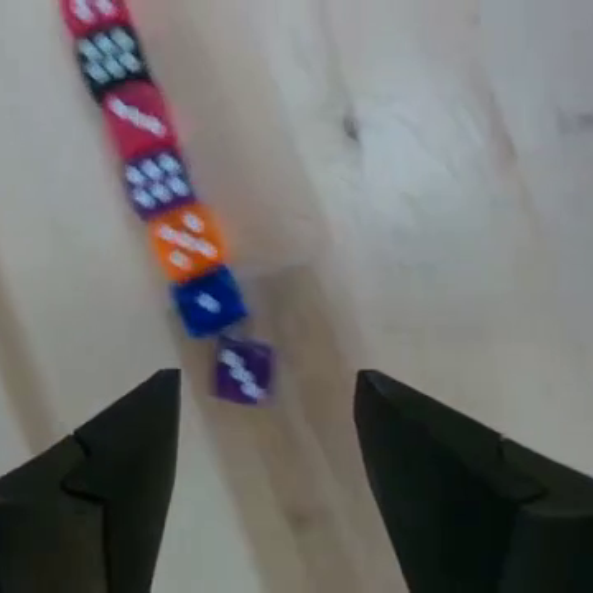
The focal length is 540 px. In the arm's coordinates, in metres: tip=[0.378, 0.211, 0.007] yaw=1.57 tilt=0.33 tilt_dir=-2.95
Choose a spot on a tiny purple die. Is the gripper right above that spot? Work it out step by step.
Tiny purple die: pixel (244, 354)
Going straight down, the gripper lands at: (270, 379)
Gap right in the picture ~ -0.005 m
Gap up in the picture ~ 0.006 m
Picture right, in the arm's axes = (cos(yaw), sin(yaw)) = (cos(1.57), sin(1.57)) = (0.001, 1.000)
Picture up, in the arm's axes = (-sin(yaw), cos(yaw)) = (-1.000, 0.001)
Move = gap right * picture right + gap up * picture up = -0.005 * (0.001, 1.000) + 0.006 * (-1.000, 0.001) = (-0.006, -0.005) m
Goal = tip + move = (0.378, 0.211) + (-0.006, -0.005) = (0.372, 0.206) m
Distance to move = sqrt((-0.006)**2 + (-0.005)**2) = 0.008 m
Lined up (within 0.02 m)? 0.008 < 0.02, so yes
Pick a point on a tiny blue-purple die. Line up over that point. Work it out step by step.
Tiny blue-purple die: pixel (157, 180)
Going straight down, the gripper lands at: (270, 379)
Gap right in the picture ~ -0.024 m
Gap up in the picture ~ 0.043 m
Picture right, in the arm's axes = (cos(yaw), sin(yaw)) = (cos(1.57), sin(1.57)) = (0.001, 1.000)
Picture up, in the arm's axes = (-sin(yaw), cos(yaw)) = (-1.000, 0.001)
Move = gap right * picture right + gap up * picture up = -0.024 * (0.001, 1.000) + 0.043 * (-1.000, 0.001) = (-0.043, -0.024) m
Goal = tip + move = (0.378, 0.211) + (-0.043, -0.024) = (0.335, 0.187) m
Distance to move = sqrt((-0.043)**2 + (-0.024)**2) = 0.049 m
Lined up to begin with (within 0.02 m)? 0.049 >= 0.02, so no
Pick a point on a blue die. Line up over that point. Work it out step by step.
Blue die: pixel (208, 298)
Going straight down, the gripper lands at: (270, 379)
Gap right in the picture ~ -0.013 m
Gap up in the picture ~ 0.018 m
Picture right, in the arm's axes = (cos(yaw), sin(yaw)) = (cos(1.57), sin(1.57)) = (0.001, 1.000)
Picture up, in the arm's axes = (-sin(yaw), cos(yaw)) = (-1.000, 0.001)
Move = gap right * picture right + gap up * picture up = -0.013 * (0.001, 1.000) + 0.018 * (-1.000, 0.001) = (-0.018, -0.013) m
Goal = tip + move = (0.378, 0.211) + (-0.018, -0.013) = (0.360, 0.198) m
Distance to move = sqrt((-0.018)**2 + (-0.013)**2) = 0.022 m
Lined up to begin with (within 0.02 m)? 0.022 >= 0.02, so no
